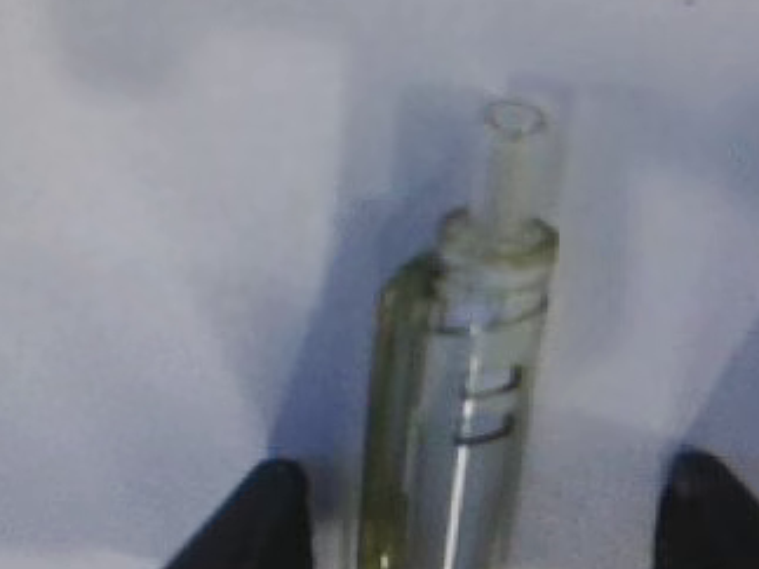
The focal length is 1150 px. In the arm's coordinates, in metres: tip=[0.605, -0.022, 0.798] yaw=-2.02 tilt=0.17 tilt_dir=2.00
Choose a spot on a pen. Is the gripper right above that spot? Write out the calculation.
Pen: at (449, 483)
Spot straight below the gripper: (479, 490)
Error right in the image ≈ -0.002 m
Error up in the image ≈ 0.009 m
Image right, in the arm's axes = (cos(yaw), sin(yaw)) = (cos(-2.02), sin(-2.02)) = (-0.434, -0.901)
Image up, in the arm's axes = (-sin(yaw), cos(yaw)) = (0.901, -0.434)
Move = error right × image right + error up × image up = -0.002 × (-0.434, -0.901) + 0.009 × (0.901, -0.434) = (0.009, -0.002) m
New position = tip + move = (0.605, -0.022) + (0.009, -0.002) = (0.614, -0.024) m
Distance to move = √(0.009² + (-0.002)²) = 0.009 m
Lined up (within 0.02 m)? 0.009 < 0.02, so yes
